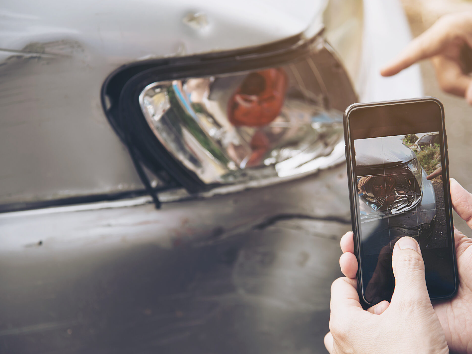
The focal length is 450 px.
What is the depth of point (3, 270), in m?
0.321
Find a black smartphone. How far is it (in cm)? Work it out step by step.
Position in the image: (400, 192)
Edge pixels: (391, 298), (393, 101)
Span in pixels = sqrt((393 - 391)**2 + (298 - 101)**2) = 197 px
True span ~ 13.3 cm
Depth = focal length * true span / span in pixels = 450 * 13.3 / 197 = 30.4 cm
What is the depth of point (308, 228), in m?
0.354
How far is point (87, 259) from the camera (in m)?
0.328
